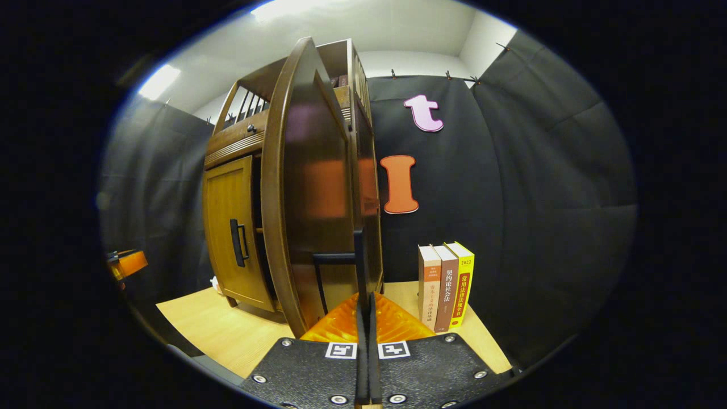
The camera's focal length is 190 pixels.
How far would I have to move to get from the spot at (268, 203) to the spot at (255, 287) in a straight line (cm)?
49.2 centimeters
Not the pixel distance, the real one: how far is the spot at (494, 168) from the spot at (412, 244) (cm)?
60.3 centimeters
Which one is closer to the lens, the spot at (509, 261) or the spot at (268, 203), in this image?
the spot at (268, 203)
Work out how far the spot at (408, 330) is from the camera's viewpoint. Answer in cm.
7.4 centimeters
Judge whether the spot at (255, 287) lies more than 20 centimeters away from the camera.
yes
